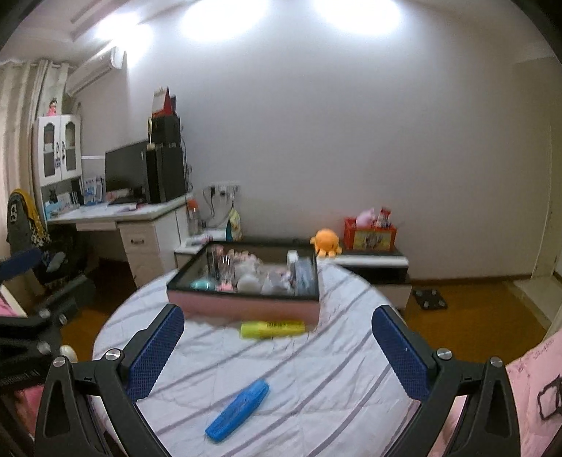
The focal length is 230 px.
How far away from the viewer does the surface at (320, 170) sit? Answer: 1.46 m
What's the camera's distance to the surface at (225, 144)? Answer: 1.47 m
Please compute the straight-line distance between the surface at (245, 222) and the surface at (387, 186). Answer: 1.06 m
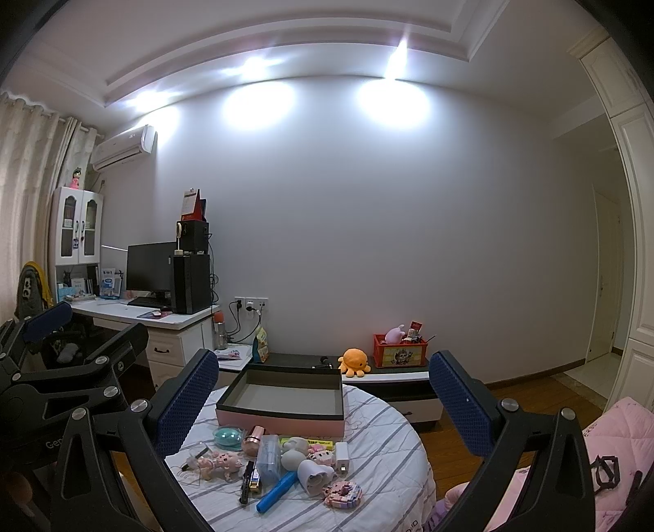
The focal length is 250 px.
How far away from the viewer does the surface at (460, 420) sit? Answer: 0.08 m
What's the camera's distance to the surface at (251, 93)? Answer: 1.59 m
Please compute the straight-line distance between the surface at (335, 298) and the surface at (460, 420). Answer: 1.60 m
